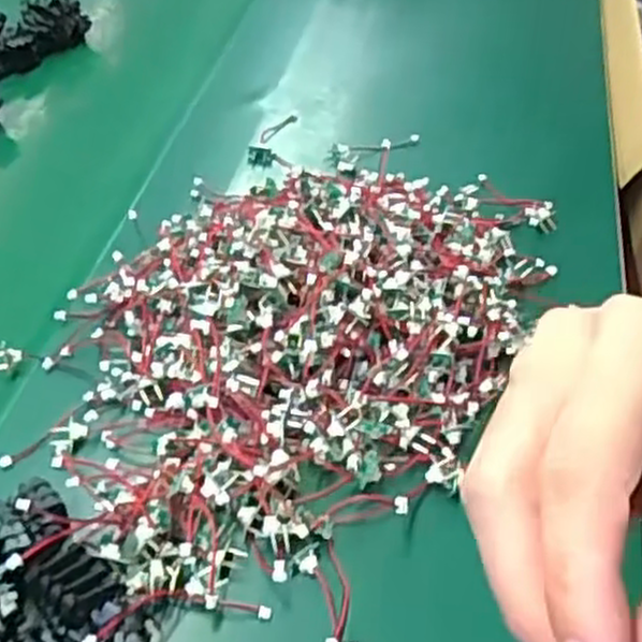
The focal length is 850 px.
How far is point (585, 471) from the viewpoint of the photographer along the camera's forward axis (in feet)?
0.529

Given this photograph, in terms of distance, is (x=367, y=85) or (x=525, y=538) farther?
(x=367, y=85)

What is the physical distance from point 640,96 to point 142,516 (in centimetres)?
56.9

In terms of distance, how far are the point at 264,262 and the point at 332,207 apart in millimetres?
50

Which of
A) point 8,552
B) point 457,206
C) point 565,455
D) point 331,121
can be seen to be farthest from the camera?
point 331,121

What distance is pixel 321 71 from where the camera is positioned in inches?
25.16

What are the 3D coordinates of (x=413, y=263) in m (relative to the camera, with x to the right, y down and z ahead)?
(0.049, -0.030, 0.435)

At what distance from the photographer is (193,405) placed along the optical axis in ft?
1.269

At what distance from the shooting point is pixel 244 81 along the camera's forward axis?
0.605 metres

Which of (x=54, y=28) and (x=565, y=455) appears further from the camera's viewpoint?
(x=54, y=28)

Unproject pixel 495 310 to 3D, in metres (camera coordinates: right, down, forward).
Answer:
(0.091, -0.005, 0.433)

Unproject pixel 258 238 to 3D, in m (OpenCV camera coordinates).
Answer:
(-0.031, -0.042, 0.435)

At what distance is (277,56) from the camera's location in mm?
636

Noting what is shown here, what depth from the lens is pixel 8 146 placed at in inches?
23.38

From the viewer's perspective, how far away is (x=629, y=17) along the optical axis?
2.556 feet

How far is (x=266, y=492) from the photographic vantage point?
14.48 inches

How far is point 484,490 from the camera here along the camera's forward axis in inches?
7.03

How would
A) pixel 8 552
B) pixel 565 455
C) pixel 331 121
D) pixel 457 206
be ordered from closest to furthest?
1. pixel 565 455
2. pixel 8 552
3. pixel 457 206
4. pixel 331 121

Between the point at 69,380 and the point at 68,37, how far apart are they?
1.159 ft

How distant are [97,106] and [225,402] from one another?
388 millimetres

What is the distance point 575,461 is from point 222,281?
294 mm

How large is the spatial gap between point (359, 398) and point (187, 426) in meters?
0.080

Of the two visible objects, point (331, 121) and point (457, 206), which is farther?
point (331, 121)
